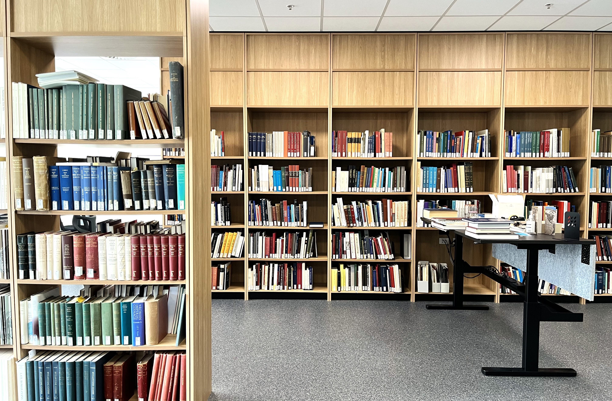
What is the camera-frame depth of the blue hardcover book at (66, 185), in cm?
209.2
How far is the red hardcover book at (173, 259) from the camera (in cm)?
209.0
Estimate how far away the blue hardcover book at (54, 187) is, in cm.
209.8
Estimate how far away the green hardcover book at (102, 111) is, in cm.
202.7
